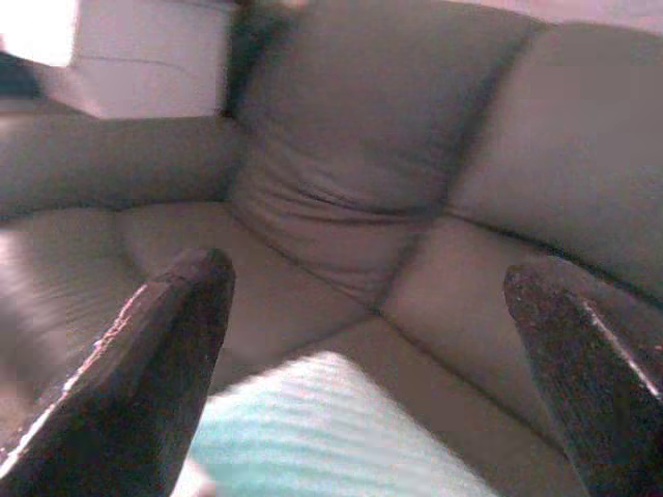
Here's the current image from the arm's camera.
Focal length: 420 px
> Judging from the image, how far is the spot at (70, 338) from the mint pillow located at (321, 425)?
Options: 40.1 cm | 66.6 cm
40.1 cm
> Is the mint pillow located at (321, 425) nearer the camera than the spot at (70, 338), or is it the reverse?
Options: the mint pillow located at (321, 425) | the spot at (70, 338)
the mint pillow located at (321, 425)
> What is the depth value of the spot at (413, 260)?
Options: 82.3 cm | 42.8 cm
82.3 cm
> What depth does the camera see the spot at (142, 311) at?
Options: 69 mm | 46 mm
69 mm
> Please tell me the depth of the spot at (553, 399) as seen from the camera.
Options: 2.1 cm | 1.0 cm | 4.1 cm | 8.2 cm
8.2 cm
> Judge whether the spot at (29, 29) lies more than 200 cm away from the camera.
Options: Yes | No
No
